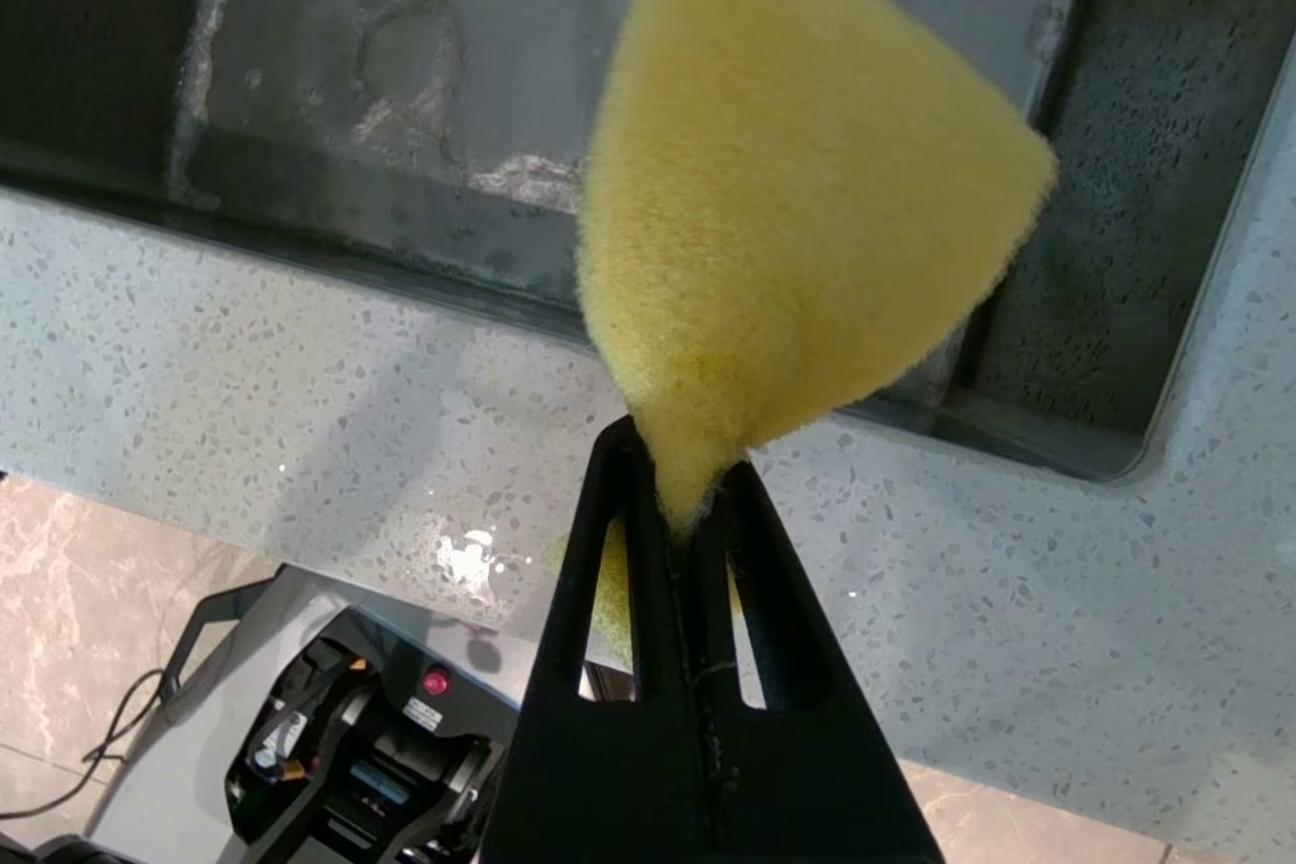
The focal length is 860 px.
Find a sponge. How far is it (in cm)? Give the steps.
Pixel: (815, 188)
Opposite edges: (585, 320), (952, 52)
Apparent size = √((952 − 585)² + (320 − 52)²) = 454 px
True size ≈ 5.6 cm
Distance from the camera = focal length × true size ÷ apparent size = 860 × 5.6 ÷ 454 = 10.6 cm
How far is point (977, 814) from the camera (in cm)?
118.5
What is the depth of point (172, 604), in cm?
131.8
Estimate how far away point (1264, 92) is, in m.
0.253
